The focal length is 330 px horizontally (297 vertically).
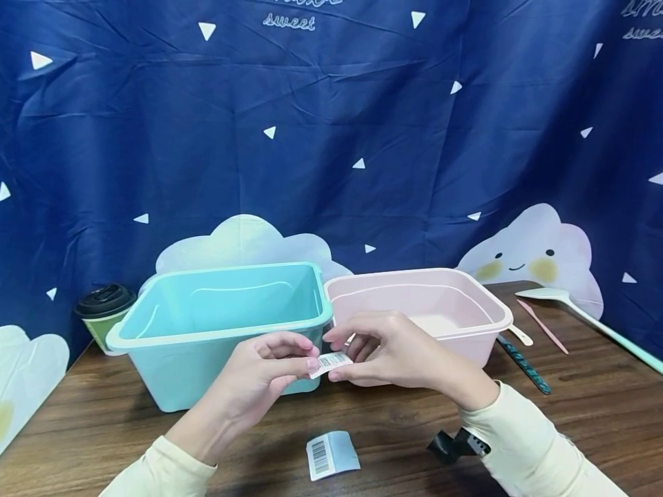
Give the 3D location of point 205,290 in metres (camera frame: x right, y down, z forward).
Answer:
(-0.232, 0.085, 0.619)

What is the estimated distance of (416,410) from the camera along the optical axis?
47.8 cm

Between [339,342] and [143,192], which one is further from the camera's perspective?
[143,192]

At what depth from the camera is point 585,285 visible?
68.1 centimetres

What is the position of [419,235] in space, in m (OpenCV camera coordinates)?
(0.189, -0.030, 0.697)

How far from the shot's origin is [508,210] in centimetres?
66.9

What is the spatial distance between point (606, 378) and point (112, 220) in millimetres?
894

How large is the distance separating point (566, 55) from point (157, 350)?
0.805 m

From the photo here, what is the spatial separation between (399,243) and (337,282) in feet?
0.641

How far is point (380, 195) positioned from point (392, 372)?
42.7cm

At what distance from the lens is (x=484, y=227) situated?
2.224 ft

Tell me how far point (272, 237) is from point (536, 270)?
648 millimetres

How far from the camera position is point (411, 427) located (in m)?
0.450

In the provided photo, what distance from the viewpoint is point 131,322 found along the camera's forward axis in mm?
482

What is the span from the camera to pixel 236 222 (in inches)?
25.11

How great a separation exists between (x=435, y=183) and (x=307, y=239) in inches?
11.37

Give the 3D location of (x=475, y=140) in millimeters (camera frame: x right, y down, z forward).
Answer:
(269, -224, 603)

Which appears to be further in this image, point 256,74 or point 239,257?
point 239,257

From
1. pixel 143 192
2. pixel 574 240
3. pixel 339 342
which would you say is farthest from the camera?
pixel 574 240

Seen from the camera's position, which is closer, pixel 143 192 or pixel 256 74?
pixel 256 74

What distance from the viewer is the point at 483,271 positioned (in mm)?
792

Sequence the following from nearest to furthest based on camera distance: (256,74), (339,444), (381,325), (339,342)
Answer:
(381,325), (339,342), (339,444), (256,74)

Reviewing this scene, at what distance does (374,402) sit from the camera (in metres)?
0.495
